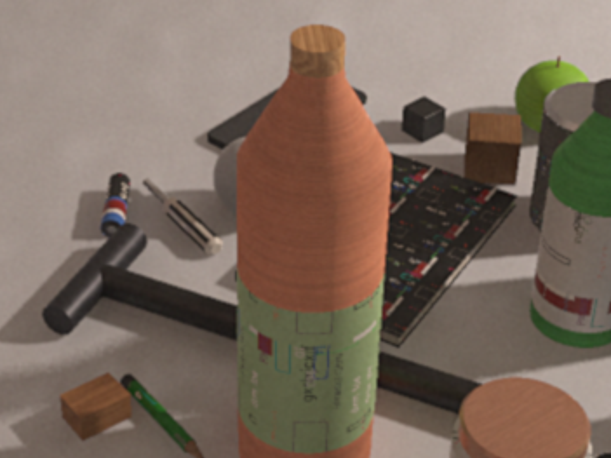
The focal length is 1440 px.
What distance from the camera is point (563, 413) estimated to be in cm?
84.9

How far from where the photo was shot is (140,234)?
3.623 ft

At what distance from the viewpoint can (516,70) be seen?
4.438 ft

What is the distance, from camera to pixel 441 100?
1.309 m

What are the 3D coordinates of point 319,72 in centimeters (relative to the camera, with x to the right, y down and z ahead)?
(0.7, -8.4, 76.9)

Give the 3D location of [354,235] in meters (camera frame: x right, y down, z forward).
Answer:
(0.027, 0.004, 0.808)

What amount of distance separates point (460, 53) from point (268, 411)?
1.920 feet

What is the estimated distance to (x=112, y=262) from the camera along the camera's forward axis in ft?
3.525

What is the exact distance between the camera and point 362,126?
0.795m

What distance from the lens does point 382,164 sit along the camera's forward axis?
0.806 m

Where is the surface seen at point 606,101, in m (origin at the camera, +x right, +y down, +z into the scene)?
(0.194, -0.083, 0.949)

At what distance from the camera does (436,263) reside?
1103mm

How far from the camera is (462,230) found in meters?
1.137
